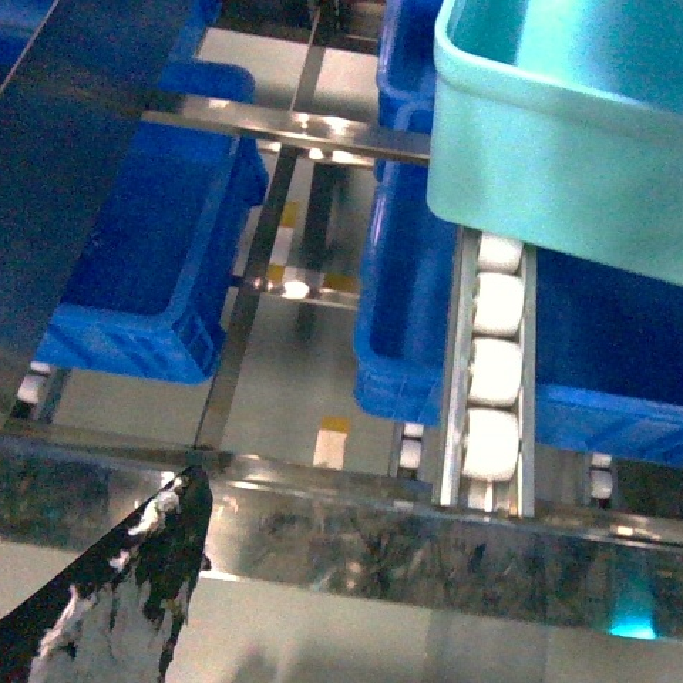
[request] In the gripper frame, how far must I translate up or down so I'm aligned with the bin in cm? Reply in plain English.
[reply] In the wrist camera image, the vertical offset of the bin from the gripper's pointing line is 2.4 cm up.
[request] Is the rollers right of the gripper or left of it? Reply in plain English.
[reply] With respect to the fingers, the rollers are located on the right.
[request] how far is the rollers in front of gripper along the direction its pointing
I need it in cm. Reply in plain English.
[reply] To be level with the rollers, the gripper must still advance 14.9 cm.
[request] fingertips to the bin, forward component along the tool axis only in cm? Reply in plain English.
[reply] For the fingertips to be even with the bin, the arm must advance 14.8 cm.
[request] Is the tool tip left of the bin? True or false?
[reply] true
